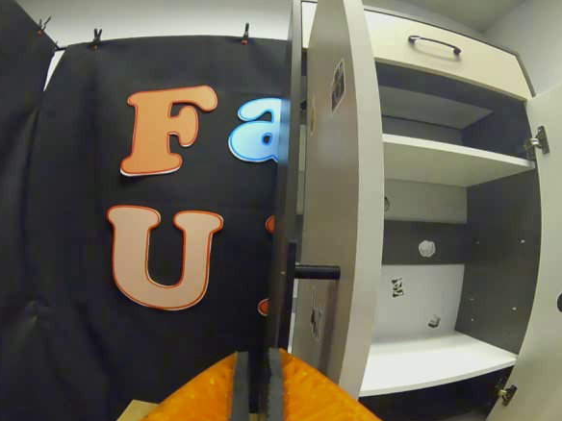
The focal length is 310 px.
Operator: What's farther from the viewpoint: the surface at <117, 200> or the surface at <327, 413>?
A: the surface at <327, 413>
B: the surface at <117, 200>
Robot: B: the surface at <117, 200>
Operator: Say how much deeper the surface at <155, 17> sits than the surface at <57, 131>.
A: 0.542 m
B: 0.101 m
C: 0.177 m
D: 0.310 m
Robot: B: 0.101 m
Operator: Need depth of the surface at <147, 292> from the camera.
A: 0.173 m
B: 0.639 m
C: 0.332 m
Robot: B: 0.639 m
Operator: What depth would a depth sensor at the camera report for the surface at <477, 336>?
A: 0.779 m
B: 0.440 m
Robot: B: 0.440 m
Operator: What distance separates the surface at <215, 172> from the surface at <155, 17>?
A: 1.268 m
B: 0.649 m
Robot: B: 0.649 m
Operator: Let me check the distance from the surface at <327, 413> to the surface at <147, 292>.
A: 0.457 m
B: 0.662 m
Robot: B: 0.662 m
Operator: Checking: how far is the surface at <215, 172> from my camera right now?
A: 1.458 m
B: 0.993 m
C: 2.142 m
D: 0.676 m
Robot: D: 0.676 m
